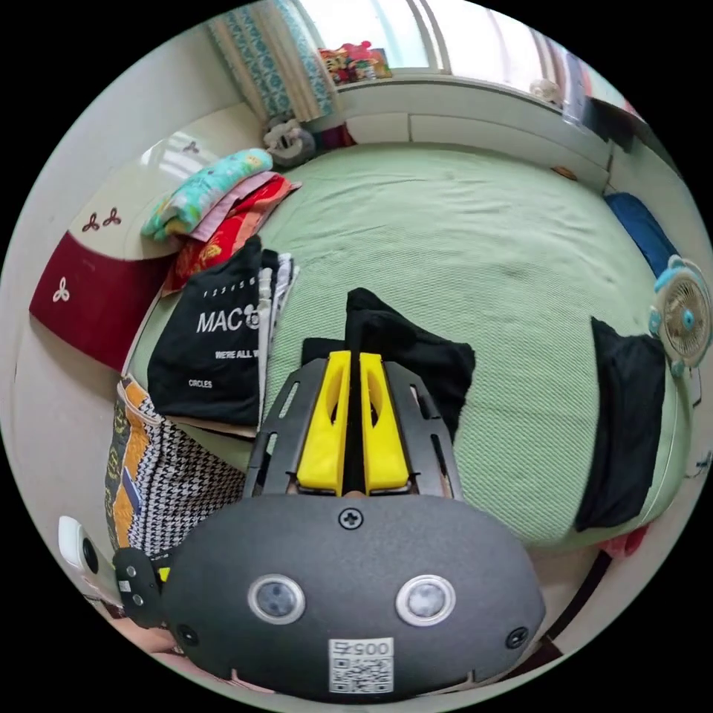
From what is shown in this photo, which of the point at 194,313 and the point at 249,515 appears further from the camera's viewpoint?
the point at 194,313

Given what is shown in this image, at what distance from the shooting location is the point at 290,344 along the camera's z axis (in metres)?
0.369

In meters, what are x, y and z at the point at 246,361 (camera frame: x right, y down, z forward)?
(-0.181, -0.001, 0.308)

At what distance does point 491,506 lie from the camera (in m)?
0.212

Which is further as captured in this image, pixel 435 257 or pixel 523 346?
pixel 435 257

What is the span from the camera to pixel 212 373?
0.302 m

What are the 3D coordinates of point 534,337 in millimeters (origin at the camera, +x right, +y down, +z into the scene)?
(293, -40, 274)

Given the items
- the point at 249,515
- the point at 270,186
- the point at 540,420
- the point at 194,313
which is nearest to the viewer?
the point at 249,515

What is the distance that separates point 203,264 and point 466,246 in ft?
2.388

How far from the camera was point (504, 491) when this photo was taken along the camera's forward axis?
8.41 inches

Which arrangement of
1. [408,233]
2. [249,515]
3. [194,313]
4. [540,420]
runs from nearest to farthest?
1. [249,515]
2. [540,420]
3. [194,313]
4. [408,233]

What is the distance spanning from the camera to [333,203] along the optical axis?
54.5 centimetres

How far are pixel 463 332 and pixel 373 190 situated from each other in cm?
56.1

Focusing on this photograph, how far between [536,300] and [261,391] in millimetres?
521

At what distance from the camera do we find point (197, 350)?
0.999 ft

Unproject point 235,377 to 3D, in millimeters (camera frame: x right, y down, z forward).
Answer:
(-203, 26, 305)

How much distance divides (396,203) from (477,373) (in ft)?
1.640

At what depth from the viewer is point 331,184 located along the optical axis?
0.616m

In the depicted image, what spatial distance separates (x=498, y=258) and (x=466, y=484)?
0.418 m

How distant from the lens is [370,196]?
1.702ft

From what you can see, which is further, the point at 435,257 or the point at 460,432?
the point at 435,257

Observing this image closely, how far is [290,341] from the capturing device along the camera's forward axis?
1.218ft

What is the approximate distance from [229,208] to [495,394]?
0.869m
